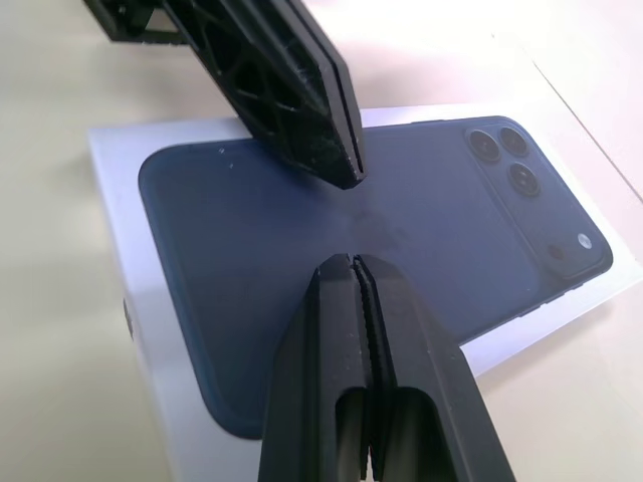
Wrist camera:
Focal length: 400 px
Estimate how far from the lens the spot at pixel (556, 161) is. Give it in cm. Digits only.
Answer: 17
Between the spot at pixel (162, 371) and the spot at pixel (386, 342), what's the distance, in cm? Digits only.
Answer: 4
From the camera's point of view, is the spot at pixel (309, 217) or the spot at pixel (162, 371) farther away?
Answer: spot at pixel (309, 217)
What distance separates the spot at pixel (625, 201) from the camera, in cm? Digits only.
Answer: 22
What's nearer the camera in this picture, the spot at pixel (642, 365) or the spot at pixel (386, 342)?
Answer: spot at pixel (386, 342)
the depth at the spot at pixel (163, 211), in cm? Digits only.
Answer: 9
